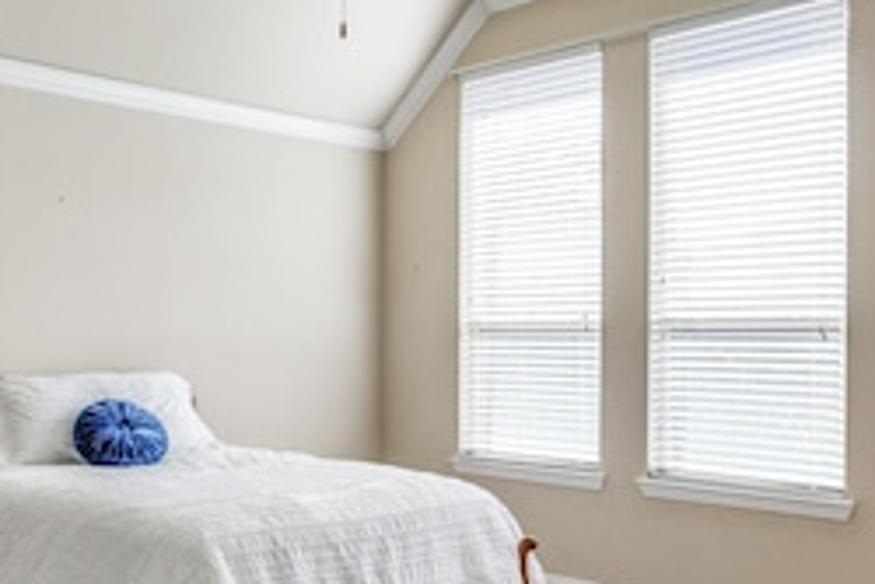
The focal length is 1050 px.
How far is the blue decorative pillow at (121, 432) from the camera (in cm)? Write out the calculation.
Endpoints: (71, 432), (168, 432)
Real span ~ 35.5 cm
Span in pixels = 168 - 71 = 97 px
Depth = focal length * real span / span in pixels = 1050 * 35.5 / 97 = 384.3 cm
